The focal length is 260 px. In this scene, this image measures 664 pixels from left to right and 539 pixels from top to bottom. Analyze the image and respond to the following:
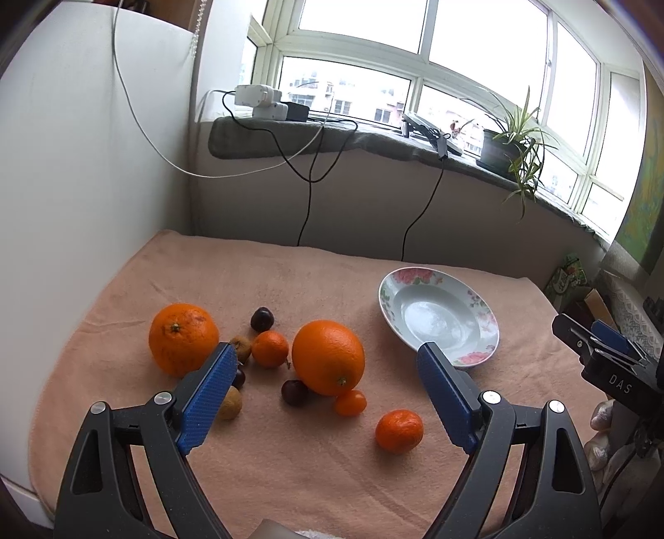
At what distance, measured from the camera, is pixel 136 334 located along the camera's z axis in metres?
0.23

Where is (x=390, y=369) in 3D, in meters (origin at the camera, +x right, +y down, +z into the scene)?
(0.069, 0.102, 0.260)

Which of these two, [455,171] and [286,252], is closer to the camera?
[286,252]

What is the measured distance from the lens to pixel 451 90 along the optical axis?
935 millimetres

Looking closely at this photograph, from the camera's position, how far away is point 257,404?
204 mm

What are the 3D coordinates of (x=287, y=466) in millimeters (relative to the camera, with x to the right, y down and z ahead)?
(-32, 152, 160)

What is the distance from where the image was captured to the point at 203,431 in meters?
0.07

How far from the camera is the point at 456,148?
2.276 feet

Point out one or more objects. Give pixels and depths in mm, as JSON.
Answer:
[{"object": "cherry", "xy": [262, 319], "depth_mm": 268}, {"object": "mandarin", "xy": [270, 348], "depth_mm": 229}, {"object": "large orange", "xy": [328, 357], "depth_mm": 195}, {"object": "pink cloth", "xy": [291, 285], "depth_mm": 343}]

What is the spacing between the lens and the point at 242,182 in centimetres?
48.8

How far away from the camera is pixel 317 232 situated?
21.83 inches

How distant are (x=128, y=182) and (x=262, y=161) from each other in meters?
0.27

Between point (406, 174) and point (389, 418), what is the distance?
464 mm

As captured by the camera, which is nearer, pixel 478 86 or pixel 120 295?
pixel 120 295

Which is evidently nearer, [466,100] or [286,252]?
[286,252]

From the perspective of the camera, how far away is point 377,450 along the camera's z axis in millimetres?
182

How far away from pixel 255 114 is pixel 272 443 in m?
0.58

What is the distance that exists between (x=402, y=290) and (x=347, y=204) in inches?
9.88
